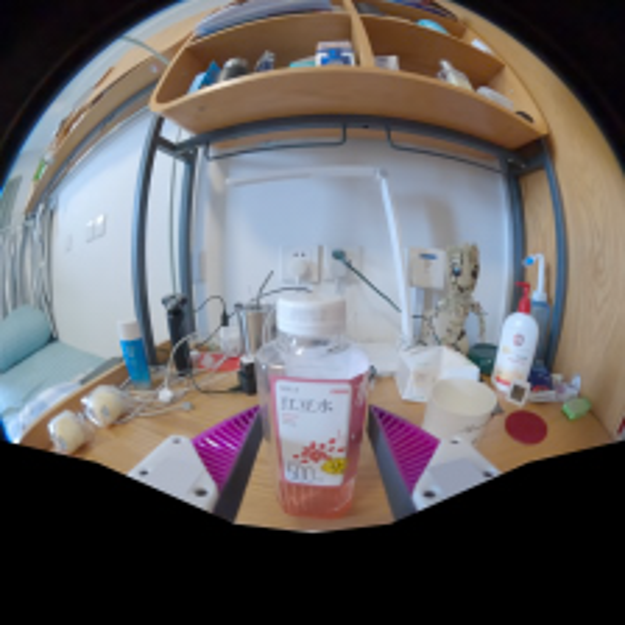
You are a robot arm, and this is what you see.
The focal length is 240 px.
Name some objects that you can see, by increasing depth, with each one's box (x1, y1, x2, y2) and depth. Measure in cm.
white paper cup: [421, 379, 497, 444]; 21.3 cm
blue bottle: [117, 321, 151, 388]; 32.2 cm
white tissue box: [396, 346, 480, 402]; 32.6 cm
black electric shaver: [162, 293, 193, 374]; 38.7 cm
beige robot figurine: [419, 243, 485, 354]; 41.7 cm
metal cup: [234, 304, 271, 357]; 43.2 cm

